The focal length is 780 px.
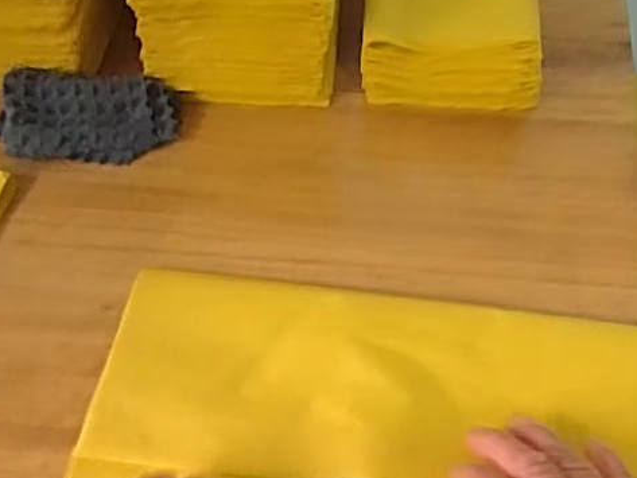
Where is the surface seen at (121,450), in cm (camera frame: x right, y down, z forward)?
(-10.3, 11.2, 42.3)

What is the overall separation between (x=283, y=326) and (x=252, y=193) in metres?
0.113

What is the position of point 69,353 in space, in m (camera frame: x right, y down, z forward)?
(-0.144, 0.067, 0.472)

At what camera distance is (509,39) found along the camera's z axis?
1.696 ft

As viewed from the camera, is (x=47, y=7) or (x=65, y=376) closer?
(x=65, y=376)

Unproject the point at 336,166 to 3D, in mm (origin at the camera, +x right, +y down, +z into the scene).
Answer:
(13, -49, 537)

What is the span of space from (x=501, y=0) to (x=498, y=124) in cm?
8.3

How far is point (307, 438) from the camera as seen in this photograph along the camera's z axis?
41.8 centimetres

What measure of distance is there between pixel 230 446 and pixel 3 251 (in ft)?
0.672

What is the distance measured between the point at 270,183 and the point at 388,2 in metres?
0.150

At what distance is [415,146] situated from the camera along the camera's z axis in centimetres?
54.1

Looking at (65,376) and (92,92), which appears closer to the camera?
(65,376)

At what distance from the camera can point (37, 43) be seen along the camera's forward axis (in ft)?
1.822

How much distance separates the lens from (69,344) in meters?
0.475

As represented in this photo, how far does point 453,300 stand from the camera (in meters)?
0.465

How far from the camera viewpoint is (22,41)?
0.555m

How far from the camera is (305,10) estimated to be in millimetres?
497

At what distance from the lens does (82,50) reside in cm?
56.8

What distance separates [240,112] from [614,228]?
0.273 m

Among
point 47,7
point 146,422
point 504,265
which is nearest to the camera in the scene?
point 146,422

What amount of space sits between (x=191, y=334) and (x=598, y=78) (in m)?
0.339

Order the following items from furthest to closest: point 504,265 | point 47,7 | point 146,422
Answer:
point 47,7, point 504,265, point 146,422

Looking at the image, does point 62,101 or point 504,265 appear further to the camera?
point 62,101
